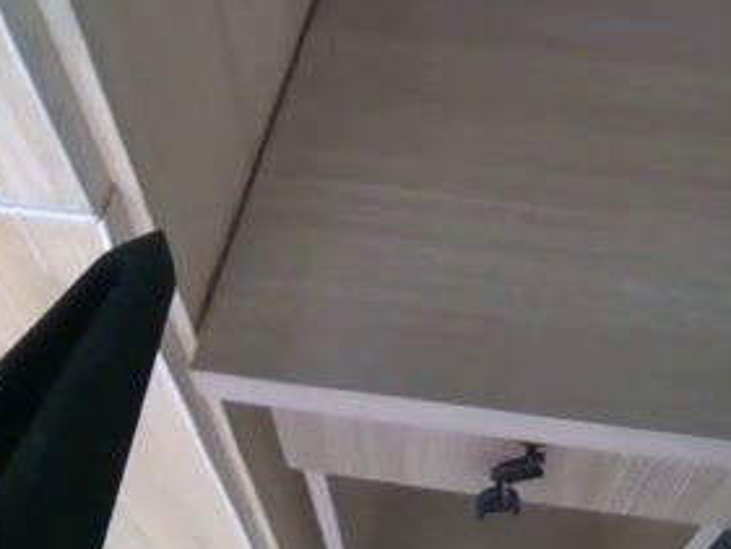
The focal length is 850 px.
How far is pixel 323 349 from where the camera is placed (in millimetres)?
425

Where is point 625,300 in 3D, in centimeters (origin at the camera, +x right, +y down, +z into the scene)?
(13.6, 1.4, 43.3)

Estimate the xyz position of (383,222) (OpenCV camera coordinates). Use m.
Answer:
(0.013, -0.028, 0.470)

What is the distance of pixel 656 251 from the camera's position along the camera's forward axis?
45.1cm

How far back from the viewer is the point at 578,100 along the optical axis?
0.520m

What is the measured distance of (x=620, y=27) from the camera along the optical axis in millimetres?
559

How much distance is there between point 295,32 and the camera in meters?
0.548

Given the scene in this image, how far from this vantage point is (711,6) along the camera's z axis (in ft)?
1.871

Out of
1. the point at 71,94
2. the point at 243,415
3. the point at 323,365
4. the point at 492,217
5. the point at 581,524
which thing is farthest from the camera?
the point at 581,524

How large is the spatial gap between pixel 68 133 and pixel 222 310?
15.2 cm

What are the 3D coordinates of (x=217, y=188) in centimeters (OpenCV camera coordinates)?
(-7.2, -4.3, 44.3)

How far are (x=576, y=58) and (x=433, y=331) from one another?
0.226 metres

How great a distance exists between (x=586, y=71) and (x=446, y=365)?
23.1 centimetres

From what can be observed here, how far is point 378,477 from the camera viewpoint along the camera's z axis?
532 mm

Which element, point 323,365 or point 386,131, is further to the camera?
point 386,131

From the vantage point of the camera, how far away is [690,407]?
1.299 ft

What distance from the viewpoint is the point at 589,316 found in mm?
429

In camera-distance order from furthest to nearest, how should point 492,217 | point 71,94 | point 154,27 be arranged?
point 492,217
point 154,27
point 71,94

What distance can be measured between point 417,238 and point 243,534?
286 mm

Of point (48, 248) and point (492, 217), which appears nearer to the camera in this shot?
point (48, 248)

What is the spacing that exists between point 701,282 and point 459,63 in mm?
207

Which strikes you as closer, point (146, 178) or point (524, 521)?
point (146, 178)

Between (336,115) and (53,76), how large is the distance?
243 millimetres
